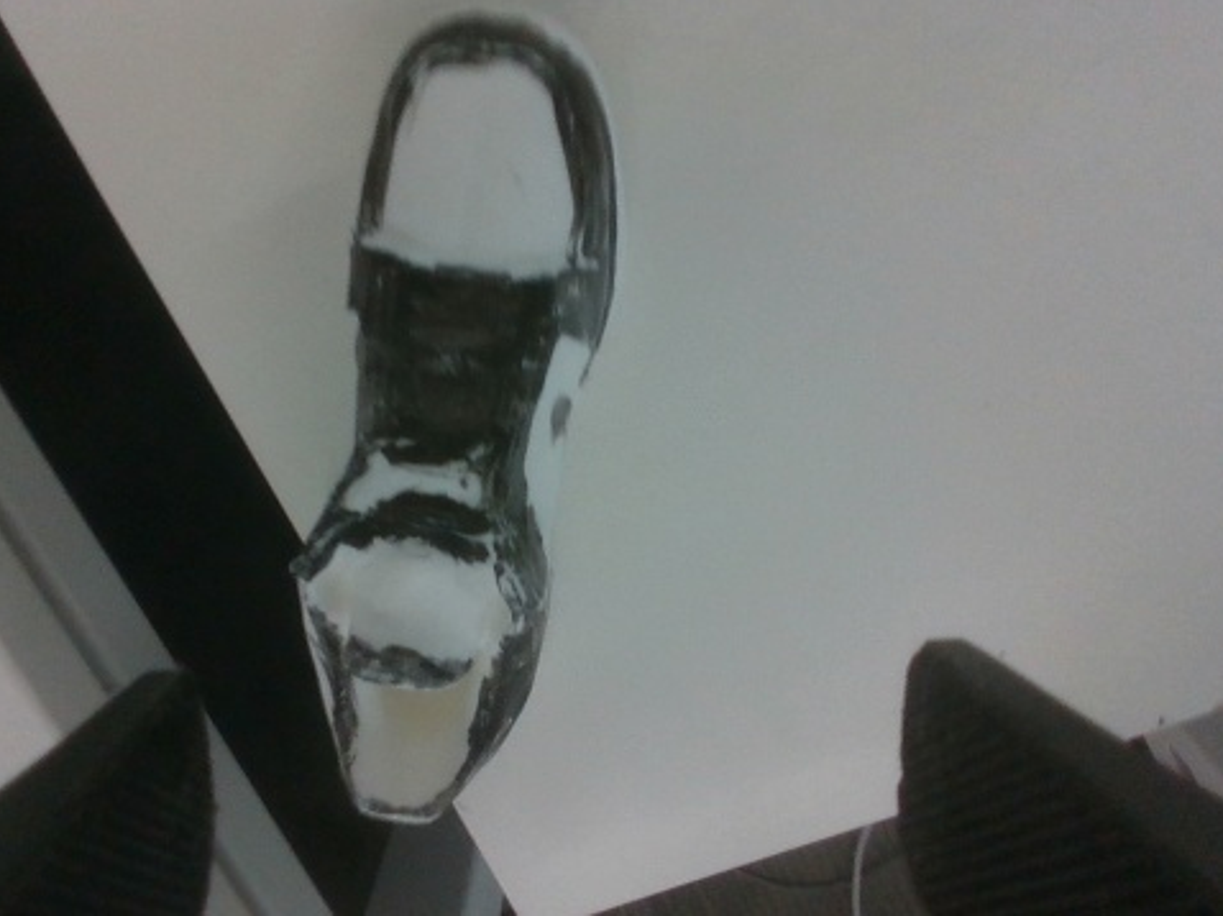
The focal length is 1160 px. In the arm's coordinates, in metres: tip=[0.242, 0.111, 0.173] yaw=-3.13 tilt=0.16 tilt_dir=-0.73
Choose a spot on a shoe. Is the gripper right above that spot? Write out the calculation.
Shoe: pixel (484, 236)
Spot straight below the gripper: (616, 421)
Gap right in the picture: about -0.021 m
Gap up in the picture: about 0.046 m
Picture right, in the arm's axes = (cos(yaw), sin(yaw)) = (cos(-3.13), sin(-3.13)) = (-1.000, -0.012)
Picture up, in the arm's axes = (-sin(yaw), cos(yaw)) = (0.012, -1.000)
Move = gap right * picture right + gap up * picture up = -0.021 * (-1.000, -0.012) + 0.046 * (0.012, -1.000) = (0.022, -0.046) m
New position = tip + move = (0.242, 0.111) + (0.022, -0.046) = (0.264, 0.065) m
Distance to move = sqrt(0.022^2 + (-0.046)^2) = 0.051 m
Lined up (within 0.02 m)? 0.051 >= 0.02, so no
